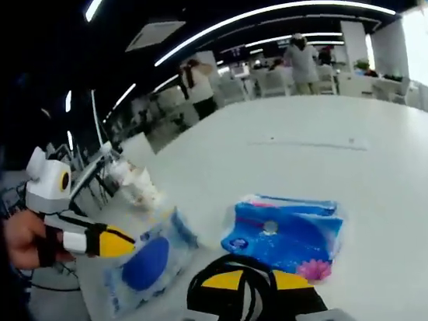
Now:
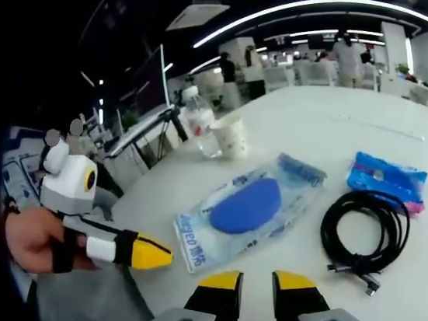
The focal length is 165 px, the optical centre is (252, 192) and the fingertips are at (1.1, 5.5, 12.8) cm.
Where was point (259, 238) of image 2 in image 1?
[147, 297]
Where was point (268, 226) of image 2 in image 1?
[155, 286]
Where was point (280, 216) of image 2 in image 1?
[162, 278]
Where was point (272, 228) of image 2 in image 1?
[155, 289]
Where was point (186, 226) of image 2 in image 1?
[108, 281]
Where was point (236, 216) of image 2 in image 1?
[137, 274]
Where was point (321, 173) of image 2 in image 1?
[193, 237]
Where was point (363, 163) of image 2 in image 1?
[246, 215]
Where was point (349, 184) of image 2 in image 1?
[225, 246]
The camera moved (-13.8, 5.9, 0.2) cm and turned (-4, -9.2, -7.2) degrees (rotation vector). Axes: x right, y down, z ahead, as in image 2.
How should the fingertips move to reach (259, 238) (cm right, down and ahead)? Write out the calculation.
Same point in image 1: (147, 297)
Lens distortion: too large to triangulate
Estimated depth ~ 18.1 cm
Right of the camera ~ 0.7 cm
Down from the camera ~ 5.2 cm
From the fingertips = (right, down, depth) - fingertips = (0.7, 5.2, 18.1) - (1.1, 5.5, 12.8) = (-0.4, -0.3, 5.3) cm
Between the fingers? no
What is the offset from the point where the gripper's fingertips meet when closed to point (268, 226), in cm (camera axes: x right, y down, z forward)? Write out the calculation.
Same point in image 1: (155, 286)
Lens distortion: too large to triangulate
Estimated depth ~ 19.5 cm
Right of the camera = (x - centre x) * depth / focal length = (268 - 252) * 19.5 / 165 = 1.9 cm
Down from the camera = (y - centre y) * depth / focal length = (226 - 192) * 19.5 / 165 = 4.0 cm
From the fingertips = (right, down, depth) - fingertips = (1.9, 4.0, 19.5) - (1.1, 5.5, 12.8) = (0.8, -1.5, 6.7) cm
Between the fingers? no
